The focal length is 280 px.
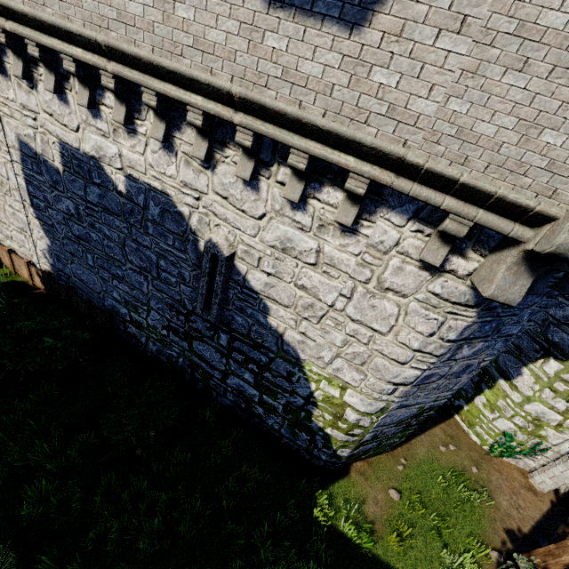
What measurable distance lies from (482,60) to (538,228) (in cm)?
205

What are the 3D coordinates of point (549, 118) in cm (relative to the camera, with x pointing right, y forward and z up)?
(283, 304, 177)

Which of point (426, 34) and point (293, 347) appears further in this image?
point (293, 347)

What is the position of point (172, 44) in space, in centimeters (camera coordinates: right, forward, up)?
(-169, 432, 365)

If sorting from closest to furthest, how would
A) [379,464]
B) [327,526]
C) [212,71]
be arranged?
1. [212,71]
2. [327,526]
3. [379,464]

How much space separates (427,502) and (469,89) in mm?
10561

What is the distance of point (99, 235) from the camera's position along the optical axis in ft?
26.4

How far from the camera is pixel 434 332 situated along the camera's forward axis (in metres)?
5.17

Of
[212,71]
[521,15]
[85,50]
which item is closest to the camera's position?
[521,15]

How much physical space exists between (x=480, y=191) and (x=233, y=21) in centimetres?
395

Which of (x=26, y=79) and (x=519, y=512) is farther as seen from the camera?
(x=519, y=512)

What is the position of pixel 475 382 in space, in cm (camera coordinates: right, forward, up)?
(724, 1080, -373)

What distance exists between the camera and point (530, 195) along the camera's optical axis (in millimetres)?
3395

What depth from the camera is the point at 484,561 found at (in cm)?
782

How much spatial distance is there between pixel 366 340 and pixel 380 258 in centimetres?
184

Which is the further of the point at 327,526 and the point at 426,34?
the point at 327,526

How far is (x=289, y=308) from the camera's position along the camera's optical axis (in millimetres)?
6309

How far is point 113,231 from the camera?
25.3ft

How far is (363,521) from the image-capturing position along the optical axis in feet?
25.5

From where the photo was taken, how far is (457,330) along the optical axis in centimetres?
512

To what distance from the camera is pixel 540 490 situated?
9.74 metres

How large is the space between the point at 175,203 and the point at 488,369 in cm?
1175

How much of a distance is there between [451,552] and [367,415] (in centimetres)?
495
